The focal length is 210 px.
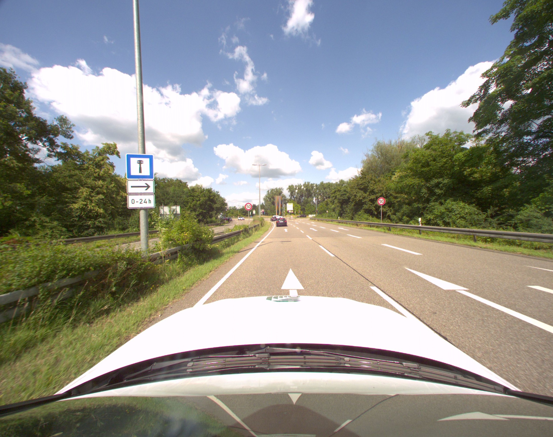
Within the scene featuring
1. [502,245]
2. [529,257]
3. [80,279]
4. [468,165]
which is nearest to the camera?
[80,279]

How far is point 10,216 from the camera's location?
1828 centimetres

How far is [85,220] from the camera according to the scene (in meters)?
22.8

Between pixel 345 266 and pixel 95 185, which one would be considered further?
pixel 95 185

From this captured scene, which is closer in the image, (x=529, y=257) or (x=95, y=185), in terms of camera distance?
(x=529, y=257)

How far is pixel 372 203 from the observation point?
30478 millimetres

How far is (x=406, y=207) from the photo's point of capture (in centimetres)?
2312

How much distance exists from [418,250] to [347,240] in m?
4.36

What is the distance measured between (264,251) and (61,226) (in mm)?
24232

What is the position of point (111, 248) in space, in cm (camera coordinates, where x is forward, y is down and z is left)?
(426, 63, 348)

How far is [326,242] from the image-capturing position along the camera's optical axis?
40.4 ft

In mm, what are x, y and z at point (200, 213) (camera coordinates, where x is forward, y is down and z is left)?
(46318, -726, 17786)

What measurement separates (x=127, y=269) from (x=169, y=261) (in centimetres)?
196

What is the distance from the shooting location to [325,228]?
25.3 m

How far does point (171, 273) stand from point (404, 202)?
2858 centimetres

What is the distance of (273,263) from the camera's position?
6905 millimetres

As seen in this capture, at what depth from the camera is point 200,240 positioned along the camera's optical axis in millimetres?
7053

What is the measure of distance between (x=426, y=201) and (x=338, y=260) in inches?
668

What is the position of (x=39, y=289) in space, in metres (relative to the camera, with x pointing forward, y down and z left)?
(2.54, 0.88, 2.95)

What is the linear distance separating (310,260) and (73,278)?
5989 millimetres

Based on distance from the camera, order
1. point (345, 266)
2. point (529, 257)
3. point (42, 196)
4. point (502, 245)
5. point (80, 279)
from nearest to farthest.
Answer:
point (80, 279)
point (345, 266)
point (529, 257)
point (502, 245)
point (42, 196)

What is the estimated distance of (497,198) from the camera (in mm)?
16933
